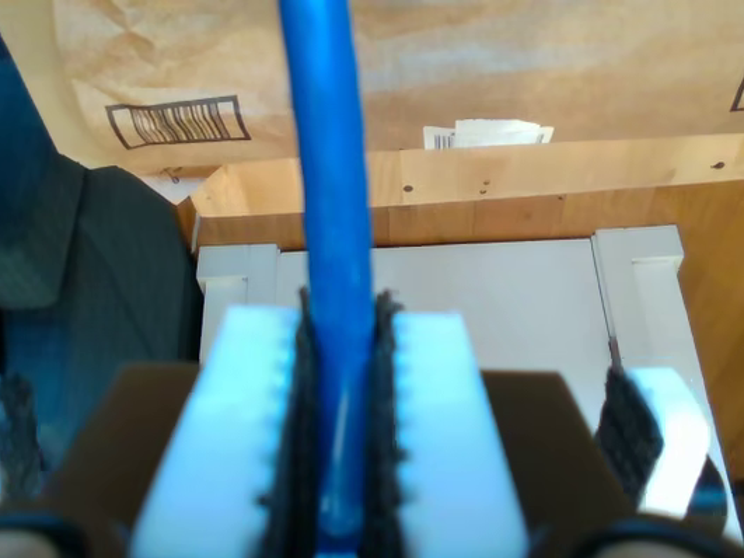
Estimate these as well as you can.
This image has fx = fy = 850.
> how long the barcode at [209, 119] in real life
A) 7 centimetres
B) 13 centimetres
A
